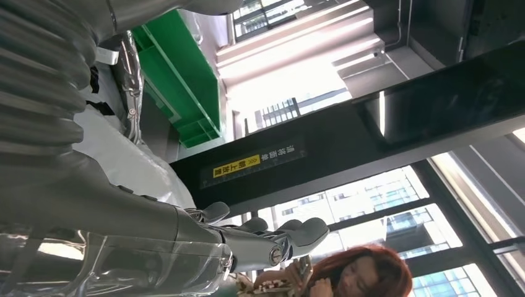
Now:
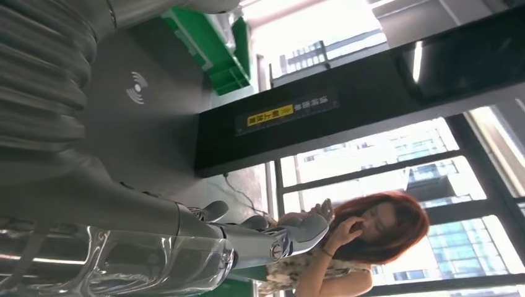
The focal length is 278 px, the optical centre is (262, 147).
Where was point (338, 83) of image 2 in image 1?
[305, 132]
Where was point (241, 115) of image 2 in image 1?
[207, 166]
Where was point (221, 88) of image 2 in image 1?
[190, 140]
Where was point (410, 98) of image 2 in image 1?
[376, 145]
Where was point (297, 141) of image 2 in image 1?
[265, 192]
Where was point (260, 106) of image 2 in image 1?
[226, 156]
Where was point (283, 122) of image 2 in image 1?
[250, 173]
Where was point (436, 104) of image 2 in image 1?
[402, 150]
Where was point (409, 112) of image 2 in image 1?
[377, 159]
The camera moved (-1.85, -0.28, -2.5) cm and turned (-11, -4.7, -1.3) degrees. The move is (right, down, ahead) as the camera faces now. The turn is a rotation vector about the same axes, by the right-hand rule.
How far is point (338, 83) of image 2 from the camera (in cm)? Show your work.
In image 1: (305, 132)
Lens distortion: small
Without the rotation = (305, 132) rotated by (11, 4.7, 1.3) degrees = (331, 78)
Parallax in x = 331 - 338 = -7 px, too small to triangulate
Depth ≈ 51.4 cm
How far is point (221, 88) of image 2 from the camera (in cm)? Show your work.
In image 1: (190, 140)
Lens distortion: small
Without the rotation = (190, 140) rotated by (11, 4.7, 1.3) degrees = (213, 85)
Parallax in x = 213 - 221 = -8 px, too small to triangulate
Depth ≈ 76.6 cm
